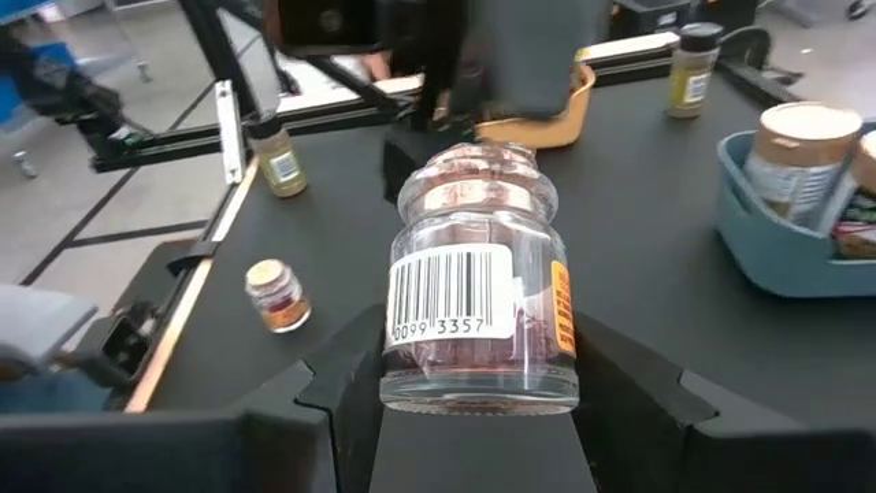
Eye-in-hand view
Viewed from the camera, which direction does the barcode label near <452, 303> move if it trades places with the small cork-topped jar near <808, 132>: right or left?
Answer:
right
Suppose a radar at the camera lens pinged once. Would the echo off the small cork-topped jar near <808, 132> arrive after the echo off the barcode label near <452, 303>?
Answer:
yes
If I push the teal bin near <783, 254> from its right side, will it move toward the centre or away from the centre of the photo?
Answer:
toward the centre
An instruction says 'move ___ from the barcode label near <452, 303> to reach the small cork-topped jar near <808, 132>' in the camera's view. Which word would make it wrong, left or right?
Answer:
left
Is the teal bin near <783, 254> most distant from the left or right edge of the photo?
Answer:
left
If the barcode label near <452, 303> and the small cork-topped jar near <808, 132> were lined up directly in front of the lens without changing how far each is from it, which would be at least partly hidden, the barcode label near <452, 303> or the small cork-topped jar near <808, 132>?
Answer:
the small cork-topped jar
